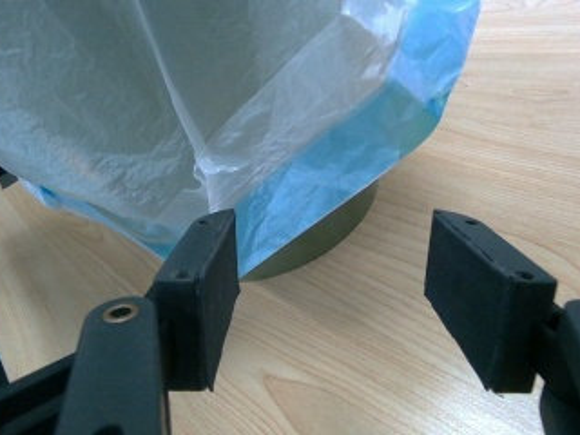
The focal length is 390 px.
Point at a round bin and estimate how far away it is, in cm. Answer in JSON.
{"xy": [327, 238], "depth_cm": 23.4}
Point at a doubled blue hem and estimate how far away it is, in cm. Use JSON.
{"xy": [341, 154], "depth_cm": 13.9}
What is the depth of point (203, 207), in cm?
15.6
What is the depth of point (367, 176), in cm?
14.0
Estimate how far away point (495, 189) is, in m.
0.234
